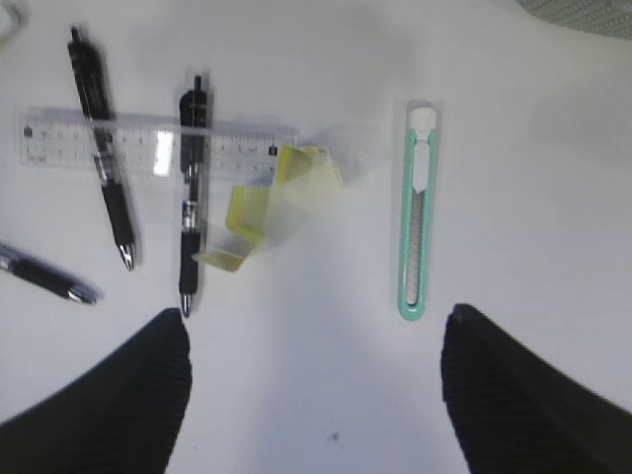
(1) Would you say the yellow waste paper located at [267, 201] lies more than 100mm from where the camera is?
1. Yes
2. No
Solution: 1
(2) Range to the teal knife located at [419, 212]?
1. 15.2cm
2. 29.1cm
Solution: 2
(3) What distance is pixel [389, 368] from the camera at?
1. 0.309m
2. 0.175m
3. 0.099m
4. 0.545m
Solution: 1
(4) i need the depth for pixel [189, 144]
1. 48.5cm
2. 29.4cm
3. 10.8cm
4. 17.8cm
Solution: 2
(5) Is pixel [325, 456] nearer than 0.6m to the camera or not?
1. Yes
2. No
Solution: 1
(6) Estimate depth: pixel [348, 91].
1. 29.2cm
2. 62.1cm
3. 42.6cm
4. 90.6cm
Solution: 1
